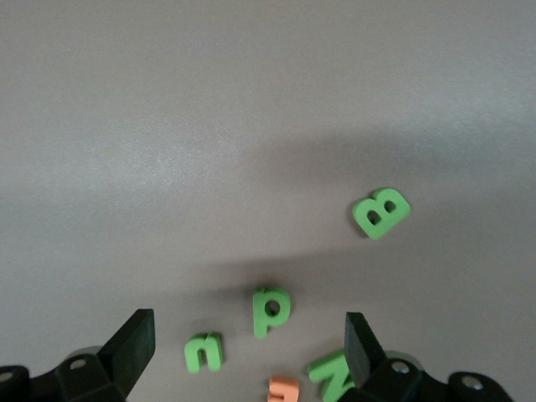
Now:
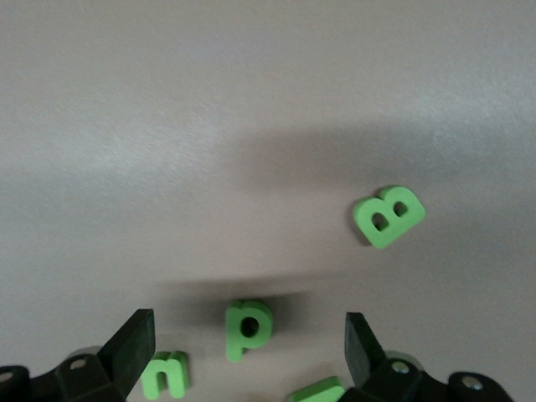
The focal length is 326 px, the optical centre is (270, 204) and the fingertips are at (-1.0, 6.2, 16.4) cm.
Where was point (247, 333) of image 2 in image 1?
[270, 313]
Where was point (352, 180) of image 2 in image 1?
[350, 184]
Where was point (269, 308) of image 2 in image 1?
[287, 292]
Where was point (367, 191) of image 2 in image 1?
[362, 193]
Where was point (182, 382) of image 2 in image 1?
[218, 357]
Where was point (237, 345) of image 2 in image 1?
[262, 324]
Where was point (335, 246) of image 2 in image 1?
[338, 238]
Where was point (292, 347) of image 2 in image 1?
[308, 323]
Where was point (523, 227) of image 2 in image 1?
[493, 217]
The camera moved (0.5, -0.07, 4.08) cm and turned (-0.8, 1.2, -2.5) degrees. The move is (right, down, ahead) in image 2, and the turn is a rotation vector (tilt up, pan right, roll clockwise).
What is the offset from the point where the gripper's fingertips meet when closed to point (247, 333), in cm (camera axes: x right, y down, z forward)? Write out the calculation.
In image 1: (270, 313)
Lens distortion: small
With the camera's turn undone = (270, 313) rotated by (0.8, -1.2, 2.5) degrees = (259, 308)
Parallax in y = 308 - 333 = -25 px
Pixels from centre = 308 - 204 = 104 px
Depth = (focal length * move down - pixels from centre * move ahead) / parallax = (326 * (-0.07) - 104 * 4.08) / (-25) = (-22.82 - 424.32) / (-25) = -447.14 / (-25) = 17.9 cm
Right of the camera = (x - centre x) * depth / focal length = (247 - 270) * 17.9 / 326 = -1.3 cm
Down from the camera = (y - centre y) * depth / focal length = (333 - 204) * 17.9 / 326 = 7.1 cm
From the fingertips = (right, down, depth) - fingertips = (-1.3, 7.1, 17.9) - (-1.0, 6.2, 16.4) = (-0.3, 0.9, 1.5) cm
Between the fingers? maybe
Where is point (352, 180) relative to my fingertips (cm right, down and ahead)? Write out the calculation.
In image 1: (350, 184)
Lens distortion: small
With the camera's turn undone = (350, 184) rotated by (0.8, -1.2, 2.5) degrees = (344, 183)
Parallax in x = 344 - 352 = -8 px, too small to triangulate
Depth: about 16.9 cm
Right of the camera = (x - centre x) * depth / focal length = (352 - 270) * 16.9 / 326 = 4.3 cm
Down from the camera = (y - centre y) * depth / focal length = (180 - 204) * 16.9 / 326 = -1.2 cm
From the fingertips = (right, down, depth) - fingertips = (4.3, -1.2, 16.9) - (-1.0, 6.2, 16.4) = (5.3, -7.4, 0.5) cm
Between the fingers? no
